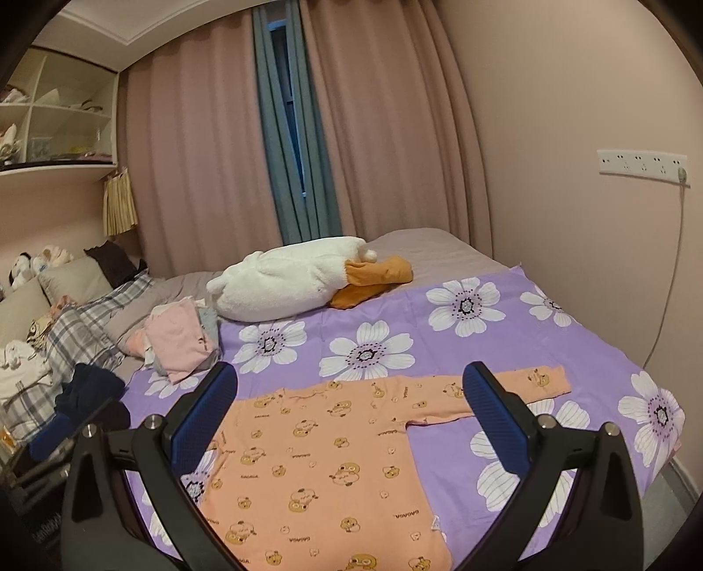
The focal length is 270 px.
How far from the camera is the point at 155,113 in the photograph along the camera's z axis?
1126 millimetres

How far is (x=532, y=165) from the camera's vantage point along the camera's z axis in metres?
0.959

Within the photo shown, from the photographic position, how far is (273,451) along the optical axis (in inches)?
15.59

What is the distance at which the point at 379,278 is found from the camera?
789 mm

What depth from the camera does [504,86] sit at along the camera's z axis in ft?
2.929

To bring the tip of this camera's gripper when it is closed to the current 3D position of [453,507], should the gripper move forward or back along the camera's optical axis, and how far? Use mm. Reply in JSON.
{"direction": "forward", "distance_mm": 117}

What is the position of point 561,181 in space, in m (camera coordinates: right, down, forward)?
(0.877, -0.442, 0.807)

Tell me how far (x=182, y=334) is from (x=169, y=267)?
107.2 centimetres

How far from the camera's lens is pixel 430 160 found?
135.0cm

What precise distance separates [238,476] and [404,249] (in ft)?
3.537

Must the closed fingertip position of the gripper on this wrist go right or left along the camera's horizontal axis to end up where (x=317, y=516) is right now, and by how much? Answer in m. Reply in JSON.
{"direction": "left", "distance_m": 0.049}

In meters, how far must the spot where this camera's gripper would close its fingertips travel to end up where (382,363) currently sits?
0.496

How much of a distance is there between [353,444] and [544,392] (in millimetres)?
358

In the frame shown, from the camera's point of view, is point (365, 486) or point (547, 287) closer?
point (365, 486)

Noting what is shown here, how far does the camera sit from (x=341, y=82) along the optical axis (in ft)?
3.867

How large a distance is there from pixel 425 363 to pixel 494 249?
124.9 cm

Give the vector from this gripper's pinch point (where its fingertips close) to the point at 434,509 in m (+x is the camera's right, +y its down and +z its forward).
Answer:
(0.108, 0.259, 0.122)

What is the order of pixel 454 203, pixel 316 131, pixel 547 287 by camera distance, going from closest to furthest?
pixel 547 287, pixel 316 131, pixel 454 203

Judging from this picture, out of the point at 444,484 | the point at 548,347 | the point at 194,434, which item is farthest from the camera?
the point at 548,347

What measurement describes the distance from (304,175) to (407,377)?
1.198m

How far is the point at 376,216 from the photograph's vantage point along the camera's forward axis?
4.771 ft

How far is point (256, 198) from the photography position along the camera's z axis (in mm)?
1406

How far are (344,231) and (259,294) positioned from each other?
0.813 meters

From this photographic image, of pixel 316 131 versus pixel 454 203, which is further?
pixel 454 203

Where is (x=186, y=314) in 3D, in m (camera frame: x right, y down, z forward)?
(-0.520, 0.088, 0.732)

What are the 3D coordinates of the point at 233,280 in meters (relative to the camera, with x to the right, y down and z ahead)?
(-0.355, -0.019, 0.755)

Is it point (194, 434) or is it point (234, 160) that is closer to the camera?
point (194, 434)
